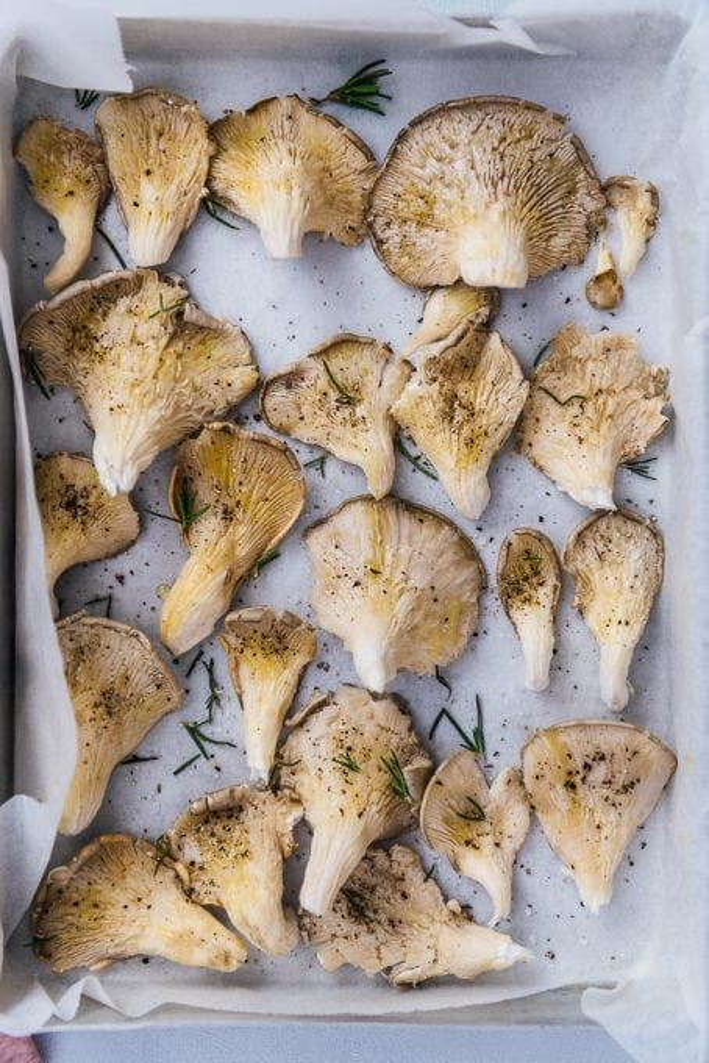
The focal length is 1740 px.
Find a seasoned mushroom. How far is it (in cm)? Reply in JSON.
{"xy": [139, 363], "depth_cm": 62.5}
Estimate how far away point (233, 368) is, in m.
0.633
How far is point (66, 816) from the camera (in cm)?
62.5
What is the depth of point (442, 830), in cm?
63.3
